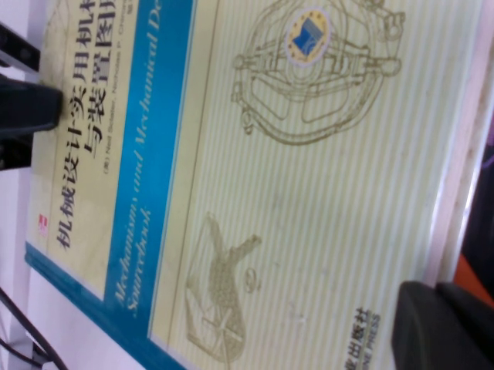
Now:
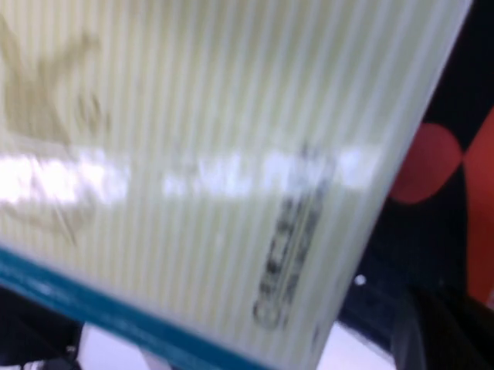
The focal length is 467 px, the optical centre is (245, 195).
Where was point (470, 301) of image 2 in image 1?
on the gripper
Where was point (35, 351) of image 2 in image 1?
out of view
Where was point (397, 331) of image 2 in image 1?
on the gripper
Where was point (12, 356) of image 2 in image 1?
out of view
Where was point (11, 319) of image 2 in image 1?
out of view
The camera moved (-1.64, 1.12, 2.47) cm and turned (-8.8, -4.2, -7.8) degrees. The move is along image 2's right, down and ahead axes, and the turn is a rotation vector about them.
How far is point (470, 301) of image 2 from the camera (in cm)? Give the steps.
In image 1: it moves with the camera, so can't triangulate
Depth ≈ 10.5 cm
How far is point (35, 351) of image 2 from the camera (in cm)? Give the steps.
In image 1: out of view, so can't triangulate
Depth ≈ 46.0 cm
